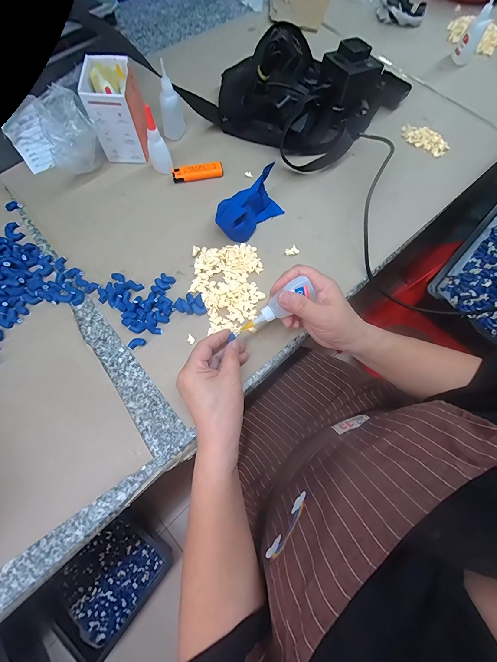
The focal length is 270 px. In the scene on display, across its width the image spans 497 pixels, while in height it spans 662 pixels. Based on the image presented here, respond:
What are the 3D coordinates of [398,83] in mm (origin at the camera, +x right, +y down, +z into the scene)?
(286, -472, 521)

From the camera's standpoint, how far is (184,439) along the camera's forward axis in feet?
1.021

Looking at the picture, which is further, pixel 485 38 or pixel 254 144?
pixel 485 38

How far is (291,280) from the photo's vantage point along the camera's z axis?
303 mm

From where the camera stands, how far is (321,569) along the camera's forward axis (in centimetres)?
18.8

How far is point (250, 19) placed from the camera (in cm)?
62.5

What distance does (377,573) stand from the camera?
16.7 centimetres

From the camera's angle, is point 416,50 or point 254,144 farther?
point 416,50

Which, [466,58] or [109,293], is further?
[466,58]

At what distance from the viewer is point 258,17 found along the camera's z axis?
2.057ft

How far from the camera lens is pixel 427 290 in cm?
58.2

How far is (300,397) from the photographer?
430 millimetres

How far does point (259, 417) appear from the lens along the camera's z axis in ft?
1.430

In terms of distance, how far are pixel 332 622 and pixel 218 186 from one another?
503mm

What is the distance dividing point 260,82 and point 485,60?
0.524 metres

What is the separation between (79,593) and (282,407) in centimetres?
97.4

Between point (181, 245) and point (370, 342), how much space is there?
290mm

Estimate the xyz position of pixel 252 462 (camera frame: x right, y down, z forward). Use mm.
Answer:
(7, 214, 444)

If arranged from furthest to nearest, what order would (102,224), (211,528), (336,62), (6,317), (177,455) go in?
(336,62), (102,224), (6,317), (177,455), (211,528)

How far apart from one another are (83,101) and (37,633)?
4.574 ft

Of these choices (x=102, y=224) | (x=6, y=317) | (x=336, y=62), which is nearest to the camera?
(x=6, y=317)

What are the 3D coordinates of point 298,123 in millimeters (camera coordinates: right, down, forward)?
(80, -336, 443)

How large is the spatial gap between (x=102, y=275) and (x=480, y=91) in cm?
76.7
